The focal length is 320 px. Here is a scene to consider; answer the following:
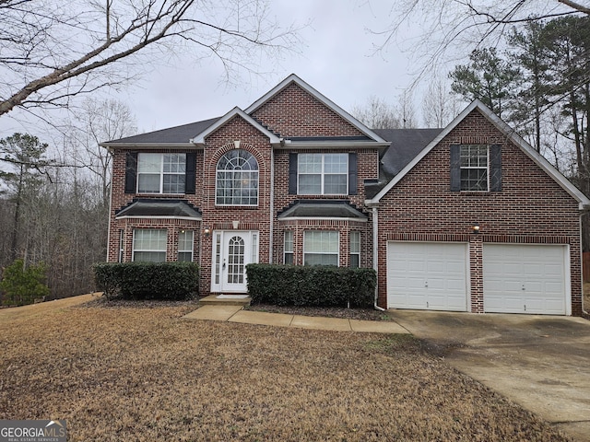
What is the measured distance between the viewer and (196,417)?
345 cm

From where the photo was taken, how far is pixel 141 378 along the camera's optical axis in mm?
4484

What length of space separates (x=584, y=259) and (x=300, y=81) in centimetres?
1861

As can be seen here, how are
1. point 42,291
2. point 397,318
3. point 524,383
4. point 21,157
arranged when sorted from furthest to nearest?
point 42,291, point 397,318, point 21,157, point 524,383

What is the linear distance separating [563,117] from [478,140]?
2977 mm

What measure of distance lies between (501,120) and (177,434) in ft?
24.9

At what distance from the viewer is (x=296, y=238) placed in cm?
1080

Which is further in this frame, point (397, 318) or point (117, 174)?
point (117, 174)

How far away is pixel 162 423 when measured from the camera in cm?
334

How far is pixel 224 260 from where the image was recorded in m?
11.3

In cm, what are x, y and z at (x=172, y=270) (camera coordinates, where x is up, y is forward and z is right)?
(-157, 1016, -388)

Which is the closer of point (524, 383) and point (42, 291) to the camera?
point (524, 383)

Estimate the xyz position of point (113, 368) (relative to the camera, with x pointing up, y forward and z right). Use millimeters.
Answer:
(-2247, 4855, -2751)

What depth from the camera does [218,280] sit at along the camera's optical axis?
11242mm

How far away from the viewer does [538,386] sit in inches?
175

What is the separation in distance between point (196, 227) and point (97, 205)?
746 inches

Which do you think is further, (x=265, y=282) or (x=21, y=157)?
(x=265, y=282)

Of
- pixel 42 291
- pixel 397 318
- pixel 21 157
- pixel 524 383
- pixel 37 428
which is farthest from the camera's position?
pixel 42 291

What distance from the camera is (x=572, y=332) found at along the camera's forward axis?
761cm

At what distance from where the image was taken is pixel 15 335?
6699mm

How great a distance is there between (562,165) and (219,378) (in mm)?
18681

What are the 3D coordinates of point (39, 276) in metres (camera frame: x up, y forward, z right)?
(-3.03, 17.38, -13.90)

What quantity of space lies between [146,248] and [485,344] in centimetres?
1063
